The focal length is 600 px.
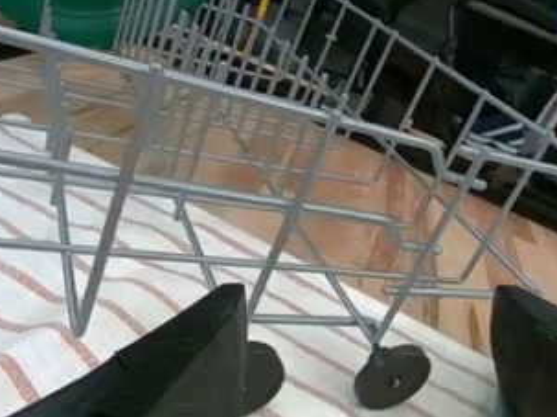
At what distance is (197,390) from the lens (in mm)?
77

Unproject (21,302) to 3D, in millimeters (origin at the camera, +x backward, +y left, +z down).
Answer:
(-294, 125, 46)

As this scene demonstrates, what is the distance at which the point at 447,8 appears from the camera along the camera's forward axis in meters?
0.68

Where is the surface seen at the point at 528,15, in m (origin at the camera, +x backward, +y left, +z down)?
(-1.001, -0.430, -0.331)

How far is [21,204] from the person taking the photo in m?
0.36

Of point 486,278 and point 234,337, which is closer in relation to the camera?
point 234,337

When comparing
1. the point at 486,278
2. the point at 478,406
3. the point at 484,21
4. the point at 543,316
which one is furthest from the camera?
the point at 484,21

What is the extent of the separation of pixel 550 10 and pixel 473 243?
2.197 ft

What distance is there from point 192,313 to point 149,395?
2.7 cm

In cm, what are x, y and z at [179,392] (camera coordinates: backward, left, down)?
(-7.0, 1.2, 2.2)

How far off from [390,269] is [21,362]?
28.8cm

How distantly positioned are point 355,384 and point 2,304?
180mm

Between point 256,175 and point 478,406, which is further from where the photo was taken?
point 256,175

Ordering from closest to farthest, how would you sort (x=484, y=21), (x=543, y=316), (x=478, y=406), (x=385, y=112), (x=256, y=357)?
(x=543, y=316) → (x=256, y=357) → (x=478, y=406) → (x=385, y=112) → (x=484, y=21)

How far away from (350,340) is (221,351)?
28.6cm

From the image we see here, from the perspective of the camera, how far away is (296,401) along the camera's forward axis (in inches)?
11.95

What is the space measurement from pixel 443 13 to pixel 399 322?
1.389 feet

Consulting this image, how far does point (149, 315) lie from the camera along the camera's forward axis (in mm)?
318

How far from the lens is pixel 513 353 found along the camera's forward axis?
9.2 centimetres

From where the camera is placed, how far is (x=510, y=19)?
0.97 metres

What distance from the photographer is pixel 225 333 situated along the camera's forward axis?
0.09m

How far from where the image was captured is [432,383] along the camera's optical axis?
355 mm

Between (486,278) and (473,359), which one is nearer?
(473,359)
